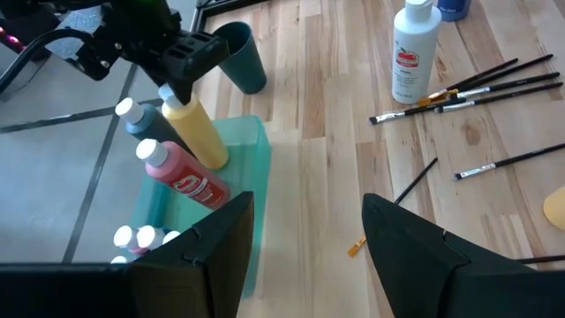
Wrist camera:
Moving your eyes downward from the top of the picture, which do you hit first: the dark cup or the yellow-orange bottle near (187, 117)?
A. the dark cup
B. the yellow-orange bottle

A.

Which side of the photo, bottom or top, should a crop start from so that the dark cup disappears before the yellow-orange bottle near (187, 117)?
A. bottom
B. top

B.

